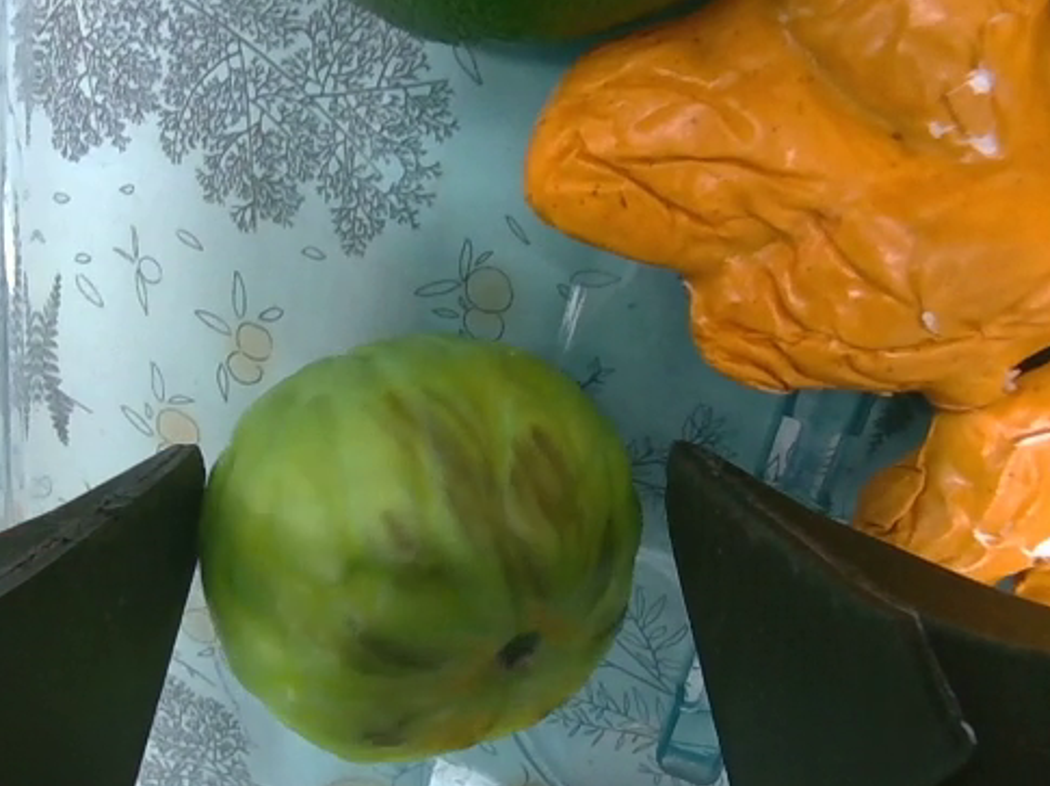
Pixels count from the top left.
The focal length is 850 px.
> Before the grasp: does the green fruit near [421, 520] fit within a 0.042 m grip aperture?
no
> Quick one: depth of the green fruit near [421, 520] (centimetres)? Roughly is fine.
The green fruit near [421, 520] sits 12 cm from the camera.
